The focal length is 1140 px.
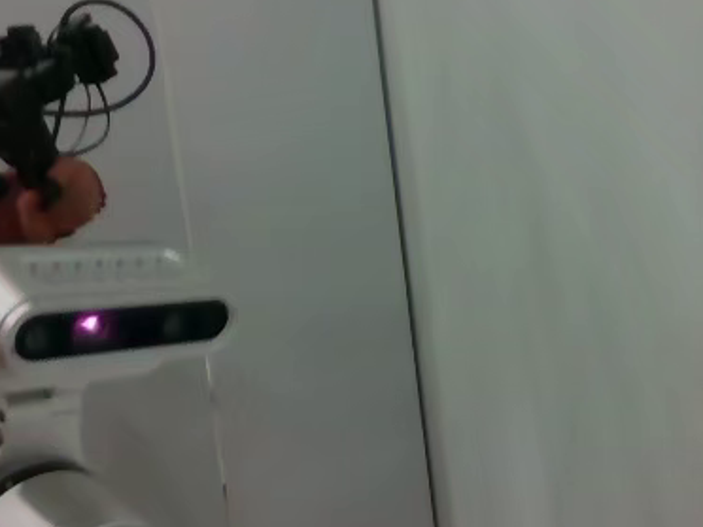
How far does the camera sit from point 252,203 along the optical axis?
2098 millimetres

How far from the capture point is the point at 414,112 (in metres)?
1.948

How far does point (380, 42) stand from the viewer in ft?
6.841

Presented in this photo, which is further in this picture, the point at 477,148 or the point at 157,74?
the point at 157,74

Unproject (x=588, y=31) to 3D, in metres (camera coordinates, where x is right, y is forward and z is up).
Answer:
(0.274, 1.311, 0.270)

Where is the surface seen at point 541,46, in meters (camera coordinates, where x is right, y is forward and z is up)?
(0.240, 1.438, 0.276)

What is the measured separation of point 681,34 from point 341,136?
40.88 inches

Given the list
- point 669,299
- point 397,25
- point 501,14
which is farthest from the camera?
point 397,25

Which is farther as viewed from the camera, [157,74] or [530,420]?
[157,74]

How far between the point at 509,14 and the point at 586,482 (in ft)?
2.070

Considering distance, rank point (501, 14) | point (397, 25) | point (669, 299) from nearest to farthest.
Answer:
point (669, 299) < point (501, 14) < point (397, 25)

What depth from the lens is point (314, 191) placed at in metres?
2.100

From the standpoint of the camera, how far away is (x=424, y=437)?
85.20 inches

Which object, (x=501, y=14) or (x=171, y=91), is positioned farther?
(x=171, y=91)

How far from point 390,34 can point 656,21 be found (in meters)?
0.907

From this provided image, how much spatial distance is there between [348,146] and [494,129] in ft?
1.682

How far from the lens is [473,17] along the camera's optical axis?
1645 millimetres

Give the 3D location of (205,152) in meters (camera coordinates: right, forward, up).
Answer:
(-0.259, 2.084, 0.199)

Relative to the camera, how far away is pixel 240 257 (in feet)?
6.920

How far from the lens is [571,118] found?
1.376 meters

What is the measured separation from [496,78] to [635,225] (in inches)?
16.65

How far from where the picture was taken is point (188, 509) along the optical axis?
2.166 m

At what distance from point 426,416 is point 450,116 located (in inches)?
24.71
